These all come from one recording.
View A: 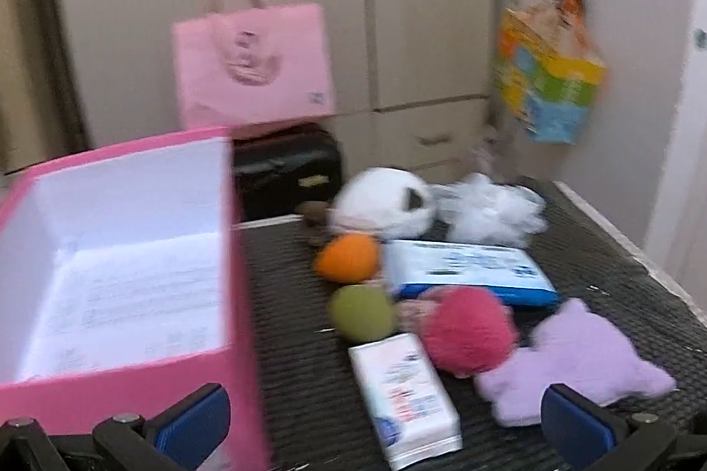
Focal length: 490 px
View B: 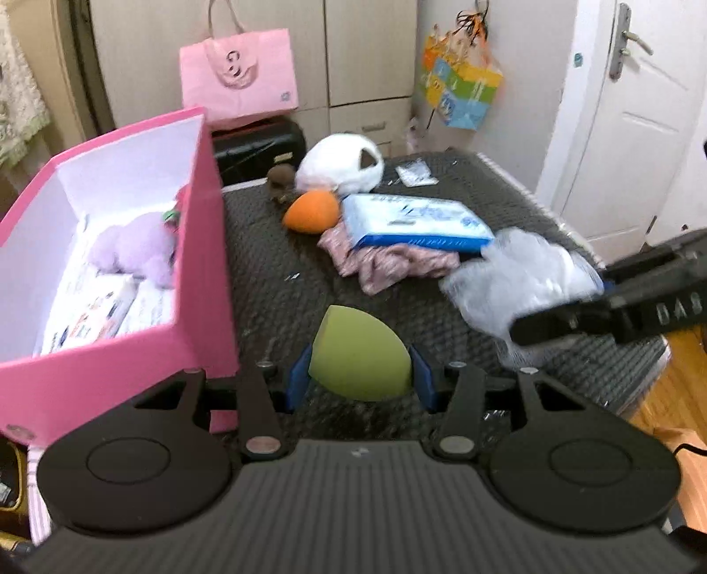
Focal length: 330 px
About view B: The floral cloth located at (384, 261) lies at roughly 23 cm from the camera.
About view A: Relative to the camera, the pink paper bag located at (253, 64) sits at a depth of 90 cm.
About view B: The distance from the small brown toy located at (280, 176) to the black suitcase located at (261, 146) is 55 cm.
